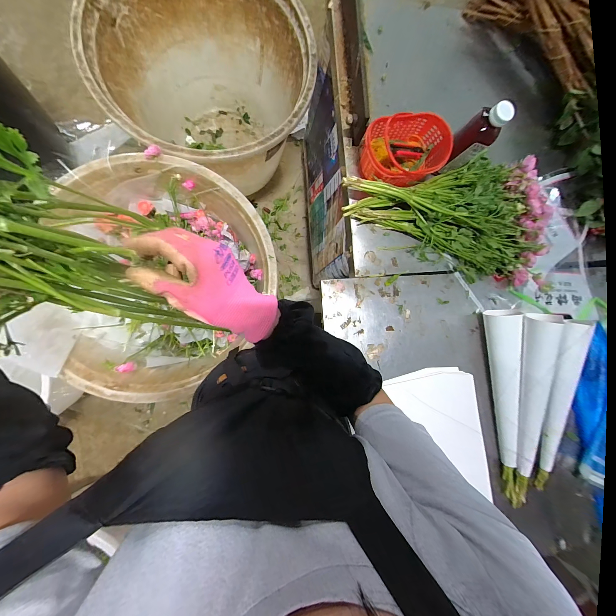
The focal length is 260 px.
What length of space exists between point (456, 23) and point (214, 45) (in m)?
0.990

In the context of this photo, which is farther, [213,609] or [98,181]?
[98,181]

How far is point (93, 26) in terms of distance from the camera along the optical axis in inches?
32.77

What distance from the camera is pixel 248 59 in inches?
48.53

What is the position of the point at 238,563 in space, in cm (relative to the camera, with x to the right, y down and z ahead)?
(-4.7, 17.3, 17.7)

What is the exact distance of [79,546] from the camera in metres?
0.193

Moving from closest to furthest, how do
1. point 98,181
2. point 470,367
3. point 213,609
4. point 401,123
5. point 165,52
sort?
point 213,609
point 401,123
point 470,367
point 98,181
point 165,52

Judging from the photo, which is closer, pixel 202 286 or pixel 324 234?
pixel 202 286

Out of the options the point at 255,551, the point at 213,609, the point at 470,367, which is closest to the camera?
the point at 213,609

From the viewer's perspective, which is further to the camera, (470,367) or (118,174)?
(118,174)

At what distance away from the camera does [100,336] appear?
94.3 cm

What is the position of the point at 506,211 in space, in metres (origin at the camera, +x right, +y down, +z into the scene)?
(0.501, -0.244, 0.657)

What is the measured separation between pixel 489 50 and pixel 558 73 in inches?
9.09

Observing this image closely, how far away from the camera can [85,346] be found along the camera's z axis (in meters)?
0.868

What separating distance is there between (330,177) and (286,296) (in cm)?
63.4

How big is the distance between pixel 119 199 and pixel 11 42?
1.274 m

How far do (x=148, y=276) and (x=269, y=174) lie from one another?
130.3 centimetres

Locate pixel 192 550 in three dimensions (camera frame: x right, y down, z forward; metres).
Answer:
(-0.080, 0.169, 0.181)

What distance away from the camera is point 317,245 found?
112.9 centimetres

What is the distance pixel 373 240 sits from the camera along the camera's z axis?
0.692 metres

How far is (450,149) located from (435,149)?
0.160ft

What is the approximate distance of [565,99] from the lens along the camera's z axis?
0.782m

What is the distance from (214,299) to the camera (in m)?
0.233
